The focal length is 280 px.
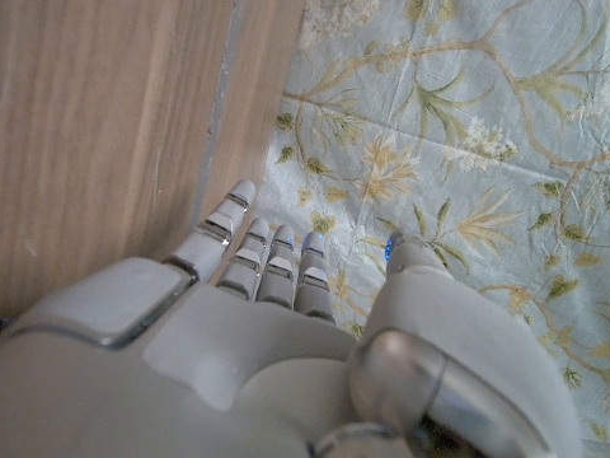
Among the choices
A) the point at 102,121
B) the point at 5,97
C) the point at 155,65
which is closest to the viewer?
the point at 5,97

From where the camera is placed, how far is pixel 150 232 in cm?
16.0

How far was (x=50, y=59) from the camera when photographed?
0.266 ft

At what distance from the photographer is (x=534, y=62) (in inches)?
16.24

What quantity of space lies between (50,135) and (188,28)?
0.094 meters

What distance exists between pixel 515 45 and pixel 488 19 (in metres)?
0.050

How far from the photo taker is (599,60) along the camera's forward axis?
1.328 ft

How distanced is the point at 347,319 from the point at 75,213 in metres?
0.483

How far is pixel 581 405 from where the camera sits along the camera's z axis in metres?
0.573

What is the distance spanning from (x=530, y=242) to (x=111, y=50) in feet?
1.930

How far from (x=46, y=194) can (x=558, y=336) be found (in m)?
0.732

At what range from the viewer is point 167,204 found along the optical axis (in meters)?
0.172

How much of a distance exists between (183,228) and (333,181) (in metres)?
0.311

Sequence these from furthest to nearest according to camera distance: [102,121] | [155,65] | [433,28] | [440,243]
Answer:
[440,243]
[433,28]
[155,65]
[102,121]

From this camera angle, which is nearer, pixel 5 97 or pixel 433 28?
pixel 5 97

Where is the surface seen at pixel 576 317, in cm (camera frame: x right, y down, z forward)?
(48.3, 14.7, 51.6)

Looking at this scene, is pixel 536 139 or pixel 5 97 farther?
pixel 536 139

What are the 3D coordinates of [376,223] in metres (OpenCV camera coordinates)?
(0.122, -0.008, 0.487)

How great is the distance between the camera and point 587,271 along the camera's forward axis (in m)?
0.488

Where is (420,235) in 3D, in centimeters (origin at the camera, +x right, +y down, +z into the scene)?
(19.5, 1.2, 48.7)

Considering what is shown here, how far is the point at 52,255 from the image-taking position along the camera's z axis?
0.098 m

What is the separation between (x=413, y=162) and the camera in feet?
1.504

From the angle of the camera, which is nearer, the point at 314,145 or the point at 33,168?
the point at 33,168
